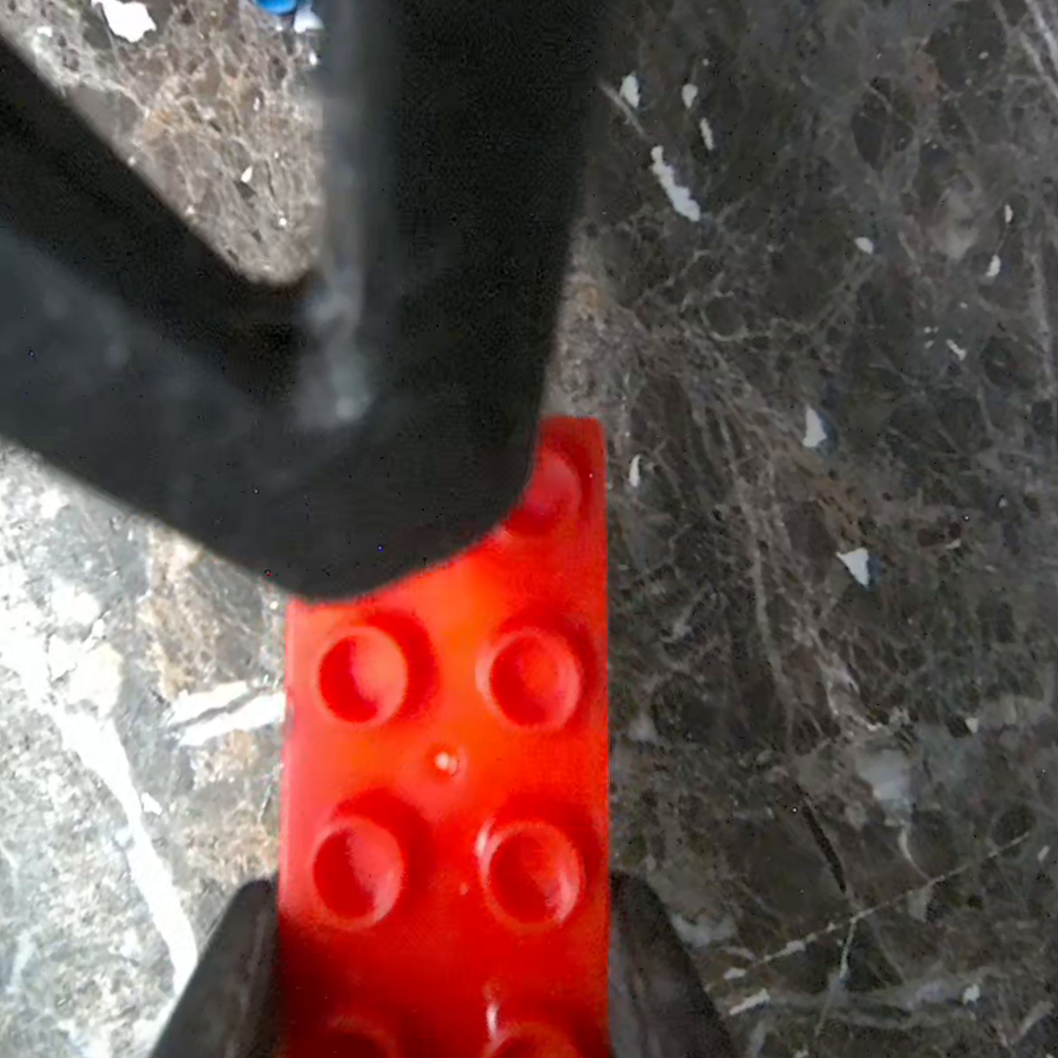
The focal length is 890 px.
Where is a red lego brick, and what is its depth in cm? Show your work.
Pixel: (443, 765)
Edge pixels: (283, 781), (606, 781)
Size in the image = 606 - 283 = 323 px
True size ~ 2.8 cm
Depth = focal length * true size / size in the image = 890 * 2.8 / 323 = 7.7 cm
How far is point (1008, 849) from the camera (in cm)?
18.4
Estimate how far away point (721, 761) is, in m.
0.183
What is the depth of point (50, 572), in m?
0.181
